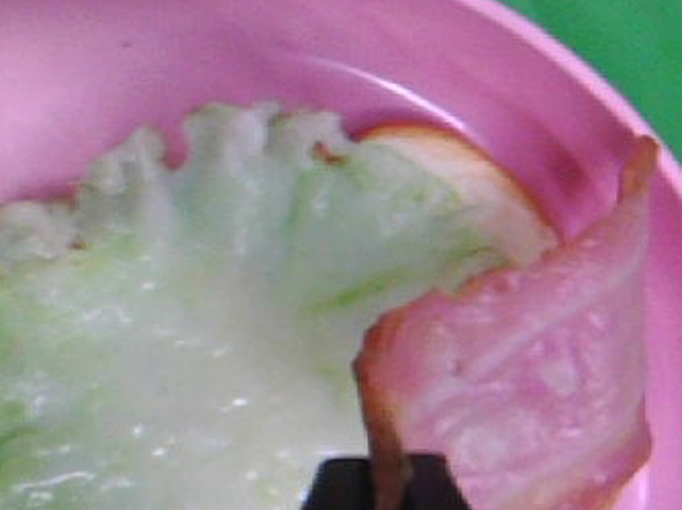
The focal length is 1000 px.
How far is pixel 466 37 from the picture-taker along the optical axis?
0.19m

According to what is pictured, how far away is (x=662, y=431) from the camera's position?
0.707ft

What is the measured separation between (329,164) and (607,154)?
0.06 m

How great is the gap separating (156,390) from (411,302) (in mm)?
49

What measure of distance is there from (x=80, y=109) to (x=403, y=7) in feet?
0.21

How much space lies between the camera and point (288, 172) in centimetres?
18.7

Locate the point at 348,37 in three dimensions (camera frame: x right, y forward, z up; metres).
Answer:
(0.001, 0.201, 0.043)

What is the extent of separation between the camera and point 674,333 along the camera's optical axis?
21.0 centimetres

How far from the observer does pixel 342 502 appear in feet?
0.34

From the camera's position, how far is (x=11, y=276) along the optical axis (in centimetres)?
17.8

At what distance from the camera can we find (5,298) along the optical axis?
17.7 cm

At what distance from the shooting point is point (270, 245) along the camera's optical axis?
7.27 inches

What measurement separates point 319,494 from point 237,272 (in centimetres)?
8.3

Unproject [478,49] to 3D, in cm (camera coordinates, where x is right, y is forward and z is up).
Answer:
(2.7, 19.6, 4.0)

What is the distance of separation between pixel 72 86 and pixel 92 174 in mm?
23

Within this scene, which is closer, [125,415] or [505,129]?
[125,415]

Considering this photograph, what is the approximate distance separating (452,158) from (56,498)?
96 millimetres

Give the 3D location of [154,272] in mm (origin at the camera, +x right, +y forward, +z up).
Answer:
(-33, 180, -3)

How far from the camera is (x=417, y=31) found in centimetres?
19.7

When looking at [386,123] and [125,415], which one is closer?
[125,415]

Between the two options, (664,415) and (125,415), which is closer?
(125,415)
